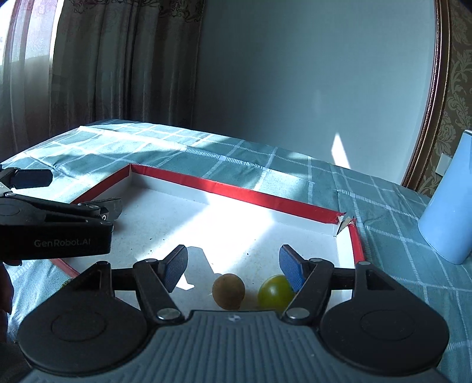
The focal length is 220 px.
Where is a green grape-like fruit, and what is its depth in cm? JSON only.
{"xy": [274, 291], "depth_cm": 14.3}
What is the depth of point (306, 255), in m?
0.24
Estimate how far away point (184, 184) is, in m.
0.30
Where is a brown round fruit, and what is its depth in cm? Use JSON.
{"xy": [228, 291], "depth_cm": 14.1}
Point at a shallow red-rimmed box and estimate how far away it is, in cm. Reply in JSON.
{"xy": [236, 189], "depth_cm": 28.9}
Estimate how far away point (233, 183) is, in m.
0.37
